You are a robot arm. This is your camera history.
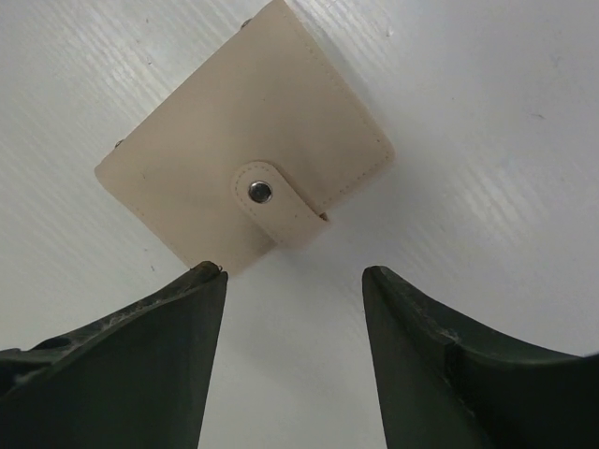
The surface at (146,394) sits 0.076 m from the camera.
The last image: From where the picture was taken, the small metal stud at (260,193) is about 0.168 m away.
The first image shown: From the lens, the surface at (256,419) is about 0.240 m away.
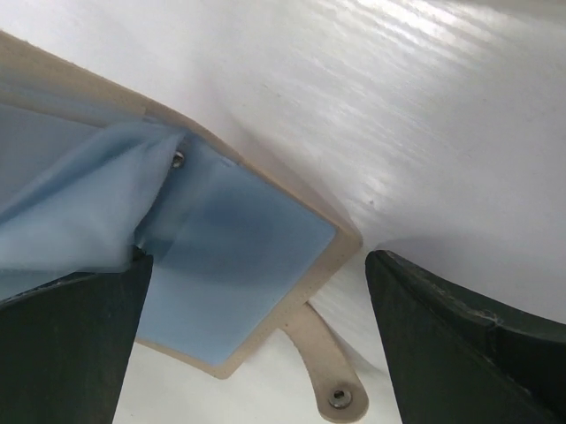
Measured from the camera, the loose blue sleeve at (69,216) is 0.105 m away.
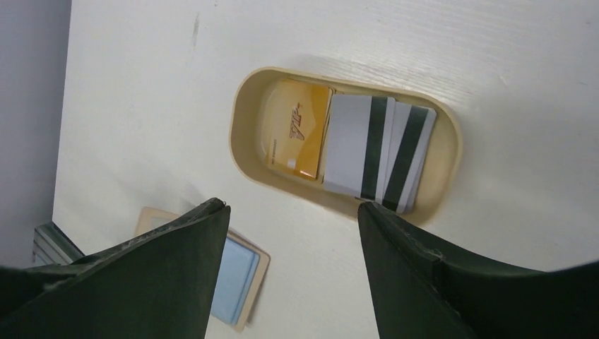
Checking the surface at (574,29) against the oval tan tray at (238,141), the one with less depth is the surface at (574,29).
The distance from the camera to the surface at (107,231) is 0.486 m.
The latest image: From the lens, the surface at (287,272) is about 0.324 m away.
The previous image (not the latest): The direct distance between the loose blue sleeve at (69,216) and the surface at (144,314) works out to 0.070 m.
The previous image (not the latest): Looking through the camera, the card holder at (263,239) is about 0.151 m away.
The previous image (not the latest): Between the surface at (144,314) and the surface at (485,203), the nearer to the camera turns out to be the surface at (485,203).
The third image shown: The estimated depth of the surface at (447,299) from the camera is 0.063 m.
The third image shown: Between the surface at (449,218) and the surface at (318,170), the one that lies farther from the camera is the surface at (318,170).
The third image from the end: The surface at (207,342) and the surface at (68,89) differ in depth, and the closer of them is the surface at (207,342).
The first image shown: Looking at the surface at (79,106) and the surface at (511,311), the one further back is the surface at (511,311).
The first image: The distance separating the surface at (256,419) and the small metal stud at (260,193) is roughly 0.148 m.
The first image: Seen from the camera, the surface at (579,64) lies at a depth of 0.162 m.
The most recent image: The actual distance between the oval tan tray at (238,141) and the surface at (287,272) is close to 0.149 m.
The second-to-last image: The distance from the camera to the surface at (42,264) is 0.105 m.
